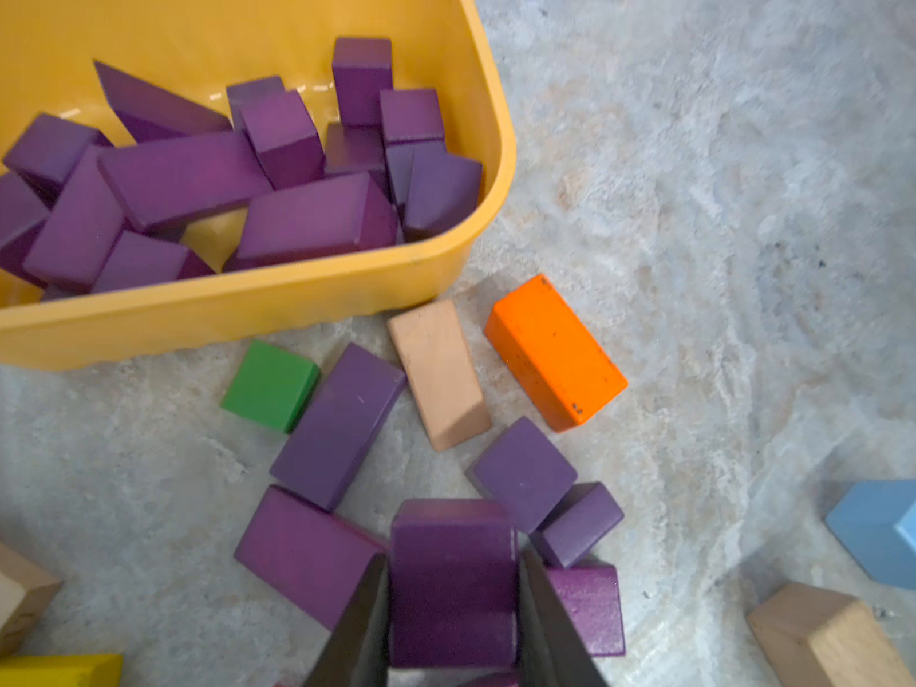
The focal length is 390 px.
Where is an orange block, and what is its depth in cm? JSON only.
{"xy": [556, 350], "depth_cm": 16.2}
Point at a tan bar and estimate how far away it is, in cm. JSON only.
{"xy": [439, 370], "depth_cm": 17.0}
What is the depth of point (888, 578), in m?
0.164
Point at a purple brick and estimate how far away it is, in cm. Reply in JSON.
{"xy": [453, 593], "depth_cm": 8.6}
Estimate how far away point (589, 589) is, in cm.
14.9
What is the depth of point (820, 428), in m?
0.192
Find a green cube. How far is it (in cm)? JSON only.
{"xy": [270, 387], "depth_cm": 16.2}
